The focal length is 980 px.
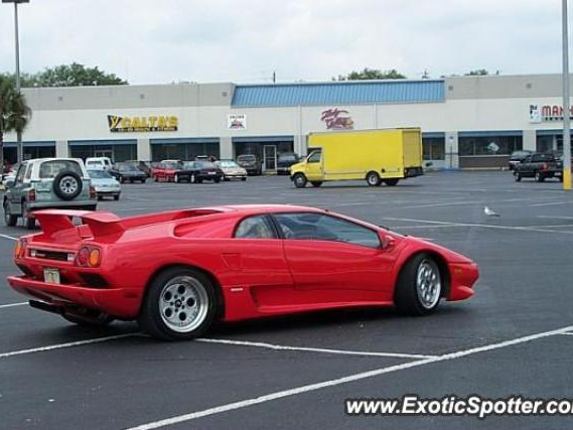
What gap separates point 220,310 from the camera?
9291 mm

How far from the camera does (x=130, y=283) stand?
883 cm

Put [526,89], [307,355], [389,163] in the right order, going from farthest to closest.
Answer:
1. [526,89]
2. [389,163]
3. [307,355]

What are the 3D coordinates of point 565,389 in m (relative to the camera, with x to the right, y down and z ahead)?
(2.02, 1.26, 7.16)

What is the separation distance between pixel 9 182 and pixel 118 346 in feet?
61.9

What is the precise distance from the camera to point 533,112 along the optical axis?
253 feet

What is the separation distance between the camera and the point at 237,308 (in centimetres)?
931

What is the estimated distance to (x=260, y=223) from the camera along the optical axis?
9.72 m

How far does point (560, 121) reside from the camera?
7702cm

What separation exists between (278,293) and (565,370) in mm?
2952

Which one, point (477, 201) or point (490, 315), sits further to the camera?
point (477, 201)

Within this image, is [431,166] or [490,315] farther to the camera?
[431,166]

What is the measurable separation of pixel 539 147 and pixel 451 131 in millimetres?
7161

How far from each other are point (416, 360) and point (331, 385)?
1154mm

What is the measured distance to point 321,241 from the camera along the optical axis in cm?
996

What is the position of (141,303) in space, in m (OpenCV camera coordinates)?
(-1.32, 0.81, 8.97)

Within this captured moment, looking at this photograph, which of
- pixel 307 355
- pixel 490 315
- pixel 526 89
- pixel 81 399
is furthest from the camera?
pixel 526 89

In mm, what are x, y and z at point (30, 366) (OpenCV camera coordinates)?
(-2152, 1271, 8261)

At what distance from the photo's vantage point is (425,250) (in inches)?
415

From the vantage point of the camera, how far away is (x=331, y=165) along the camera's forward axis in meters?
53.6

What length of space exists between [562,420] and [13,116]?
191 ft

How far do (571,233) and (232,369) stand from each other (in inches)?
569

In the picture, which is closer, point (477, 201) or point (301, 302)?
point (301, 302)
